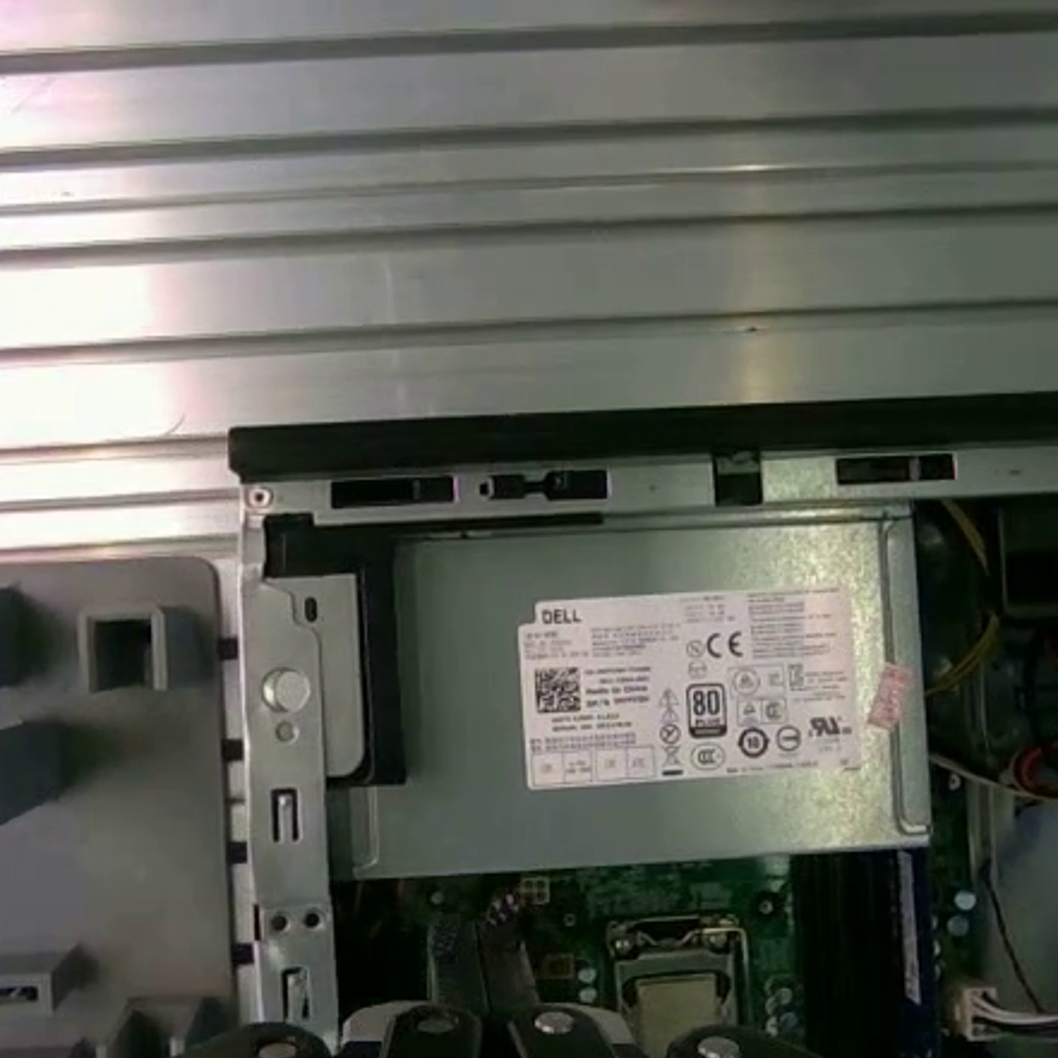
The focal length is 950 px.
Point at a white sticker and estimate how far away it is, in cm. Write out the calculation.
Location: (699, 684)
Opposite edges: (524, 696), (854, 675)
Size in pixels = sqrt((854 - 524)^2 + (696 - 675)^2) = 331 px
True size ≈ 7.6 cm
Depth = focal length * true size / size in pixels = 950 * 7.6 / 331 = 21.8 cm
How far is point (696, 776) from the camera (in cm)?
21.6
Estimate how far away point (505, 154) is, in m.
0.379
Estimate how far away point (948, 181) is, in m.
0.383
